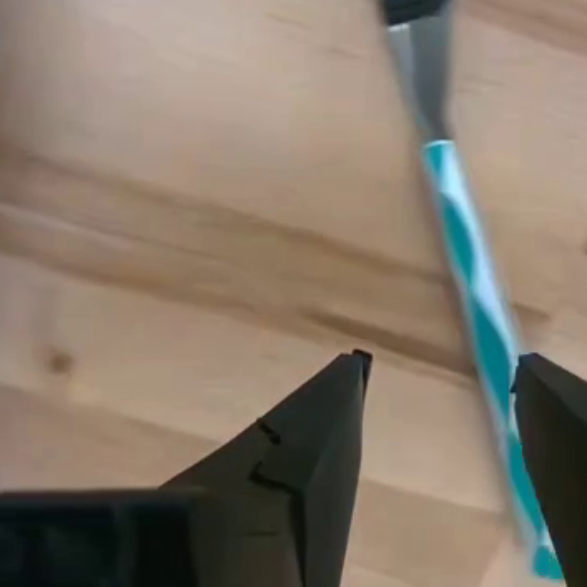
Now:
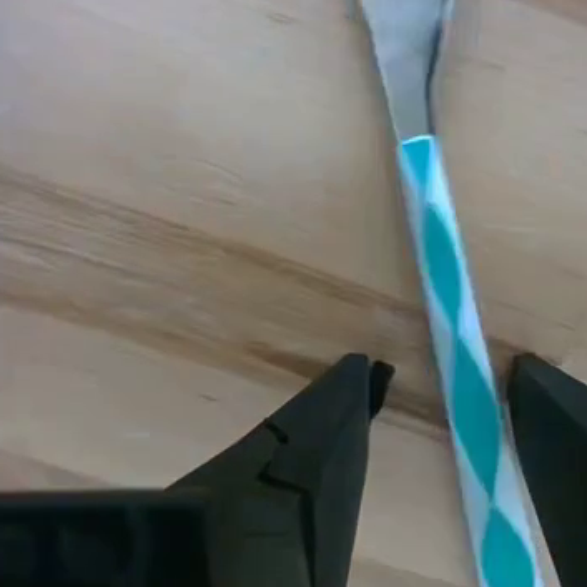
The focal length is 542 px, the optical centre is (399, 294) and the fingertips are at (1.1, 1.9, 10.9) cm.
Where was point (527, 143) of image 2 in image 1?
[523, 143]
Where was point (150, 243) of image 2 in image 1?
[223, 230]
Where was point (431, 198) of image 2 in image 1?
[448, 190]
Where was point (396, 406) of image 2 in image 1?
[429, 359]
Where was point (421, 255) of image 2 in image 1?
[445, 236]
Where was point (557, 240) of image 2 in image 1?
[548, 219]
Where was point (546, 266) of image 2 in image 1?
[539, 240]
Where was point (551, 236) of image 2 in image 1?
[543, 216]
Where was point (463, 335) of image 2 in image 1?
[481, 303]
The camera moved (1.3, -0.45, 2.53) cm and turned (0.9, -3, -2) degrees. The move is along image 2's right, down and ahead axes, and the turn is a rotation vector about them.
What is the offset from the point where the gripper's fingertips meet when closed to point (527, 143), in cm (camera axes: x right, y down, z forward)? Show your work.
Same point in image 1: (523, 143)
Lens distortion: small
Without the rotation = (523, 143) rotated by (-0.9, 3, 2) degrees = (558, 155)
Disparity in x = 558 - 527 = 31 px
Pixels from centre = 558 - 399 = 159 px
Depth = (focal length × move right - pixels from centre × move ahead) / disparity = (542 × 1.3 - 159 × 2.53) / 31 = (704.6 - 402.27) / 31 = 302.33 / 31 = 9.8 cm
Right of the camera = (x - centre x) × depth / focal length = (527 - 399) × 9.8 / 542 = 2.3 cm
Down from the camera = (y - centre y) × depth / focal length = (143 - 294) × 9.8 / 542 = -2.7 cm
Offset = (right, down, depth) - fingertips = (2.3, -2.7, 9.8) - (1.1, 1.9, 10.9) = (1.2, -4.6, -1.1) cm
Would the fingertips close on that exact spot? no
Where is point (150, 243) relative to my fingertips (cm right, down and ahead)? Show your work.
Same point in image 1: (223, 230)
Lens distortion: small
Without the rotation = (223, 230) rotated by (-0.9, 3, 2) degrees = (256, 234)
Disparity in x = 256 - 150 = 106 px
Pixels from centre = 256 - 399 = -143 px
Depth = (focal length × move right - pixels from centre × move ahead) / disparity = (542 × 1.3 - (-143) × 2.53) / 106 = (704.6 - (-361.79)) / 106 = 1066.39 / 106 = 10.1 cm
Right of the camera = (x - centre x) × depth / focal length = (150 - 399) × 10.1 / 542 = -4.6 cm
Down from the camera = (y - centre y) × depth / focal length = (243 - 294) × 10.1 / 542 = -1.0 cm
Offset = (right, down, depth) - fingertips = (-4.6, -1.0, 10.1) - (1.1, 1.9, 10.9) = (-5.7, -2.9, -0.8) cm
Would the fingertips close on that exact spot? no
